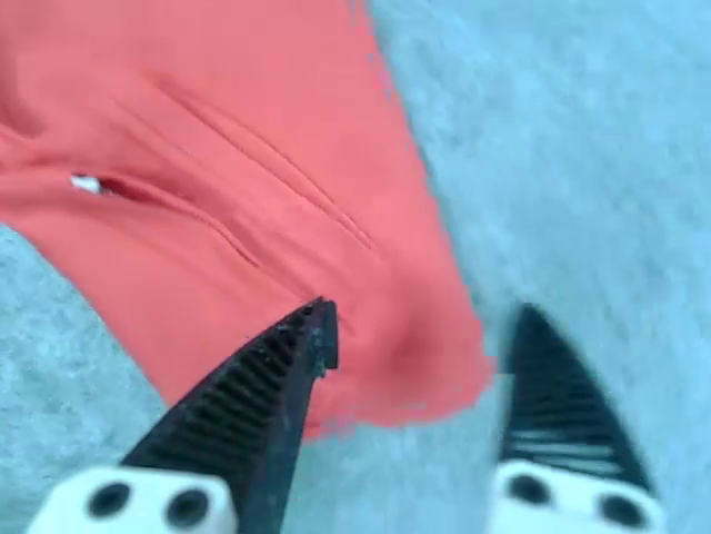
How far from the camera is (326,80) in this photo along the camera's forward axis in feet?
0.549

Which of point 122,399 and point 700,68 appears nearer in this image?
point 700,68

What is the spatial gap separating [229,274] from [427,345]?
88 mm

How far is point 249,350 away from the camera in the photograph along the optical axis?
11.1cm

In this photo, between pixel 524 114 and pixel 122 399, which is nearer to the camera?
pixel 524 114

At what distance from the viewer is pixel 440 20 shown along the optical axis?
0.164 metres

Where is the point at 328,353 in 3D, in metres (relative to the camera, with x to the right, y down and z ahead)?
(-0.006, 0.024, 0.131)

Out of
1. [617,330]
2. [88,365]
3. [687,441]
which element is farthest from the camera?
[687,441]

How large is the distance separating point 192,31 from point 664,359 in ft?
0.790

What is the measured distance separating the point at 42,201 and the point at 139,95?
0.050 metres

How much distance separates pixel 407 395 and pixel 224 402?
0.143 m

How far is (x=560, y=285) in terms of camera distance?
211mm

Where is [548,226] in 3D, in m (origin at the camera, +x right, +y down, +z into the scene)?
(0.078, -0.013, 0.199)

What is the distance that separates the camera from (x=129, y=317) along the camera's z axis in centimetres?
19.4

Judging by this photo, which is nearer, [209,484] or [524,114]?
[209,484]

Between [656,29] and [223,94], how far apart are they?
0.148m

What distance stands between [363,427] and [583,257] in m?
0.121

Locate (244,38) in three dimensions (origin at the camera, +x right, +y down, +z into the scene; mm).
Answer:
(-33, -70, 160)

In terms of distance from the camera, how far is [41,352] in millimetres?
197

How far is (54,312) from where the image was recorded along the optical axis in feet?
0.624

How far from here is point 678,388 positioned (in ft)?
0.803

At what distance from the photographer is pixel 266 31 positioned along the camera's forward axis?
0.159 meters

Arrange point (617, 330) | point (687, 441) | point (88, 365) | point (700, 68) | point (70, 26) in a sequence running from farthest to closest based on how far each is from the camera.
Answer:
1. point (687, 441)
2. point (617, 330)
3. point (88, 365)
4. point (700, 68)
5. point (70, 26)
